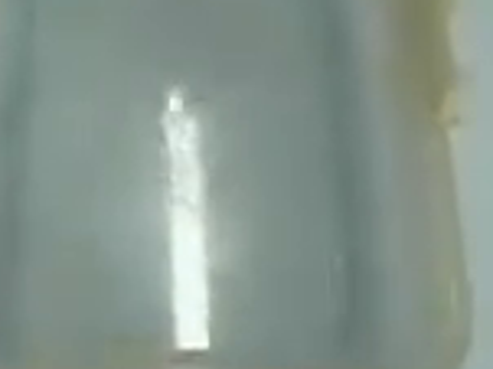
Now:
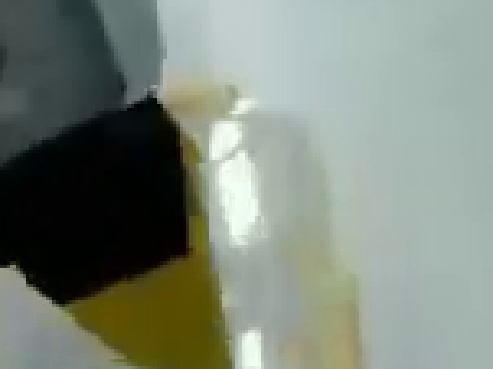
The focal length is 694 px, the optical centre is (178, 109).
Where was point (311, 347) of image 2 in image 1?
[453, 69]
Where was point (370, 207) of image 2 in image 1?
out of view
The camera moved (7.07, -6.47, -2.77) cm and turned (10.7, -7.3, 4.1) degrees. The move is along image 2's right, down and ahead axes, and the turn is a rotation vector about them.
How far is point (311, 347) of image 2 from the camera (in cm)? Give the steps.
Same point in image 1: (453, 69)
Lens distortion: too large to triangulate
Estimated depth ≈ 23.0 cm
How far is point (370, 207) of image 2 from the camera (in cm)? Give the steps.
Same point in image 1: out of view, so can't triangulate
Estimated depth ≈ 25.6 cm
